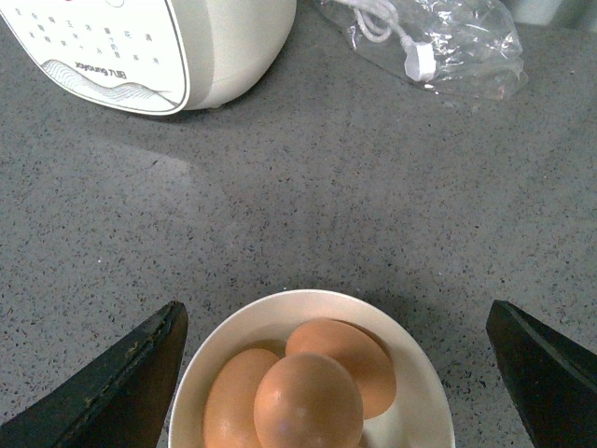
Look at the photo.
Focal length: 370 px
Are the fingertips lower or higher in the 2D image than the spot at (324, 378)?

higher

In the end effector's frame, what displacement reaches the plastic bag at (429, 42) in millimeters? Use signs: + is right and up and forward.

110, 48, 301

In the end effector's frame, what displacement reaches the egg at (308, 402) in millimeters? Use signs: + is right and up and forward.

-5, -42, 2

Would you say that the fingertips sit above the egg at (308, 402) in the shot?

yes

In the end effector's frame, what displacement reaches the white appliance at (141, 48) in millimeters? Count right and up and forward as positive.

-115, 51, 199

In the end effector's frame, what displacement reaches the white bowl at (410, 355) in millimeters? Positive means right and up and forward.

43, -64, 41

